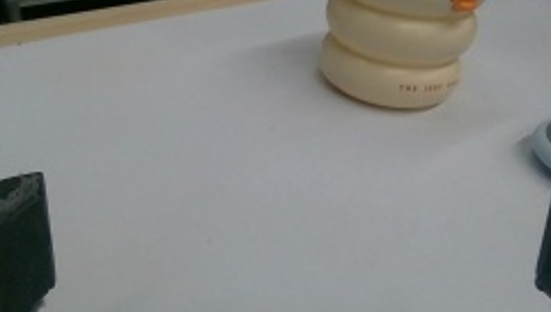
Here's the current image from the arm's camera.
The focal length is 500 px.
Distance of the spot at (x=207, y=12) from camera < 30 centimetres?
Nope.
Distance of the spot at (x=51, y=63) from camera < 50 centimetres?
Yep.
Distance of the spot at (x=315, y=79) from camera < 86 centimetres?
Yep.
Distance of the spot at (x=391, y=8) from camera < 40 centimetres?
Yep.
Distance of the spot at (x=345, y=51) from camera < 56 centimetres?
Yep.
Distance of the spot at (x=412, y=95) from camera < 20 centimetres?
Nope.
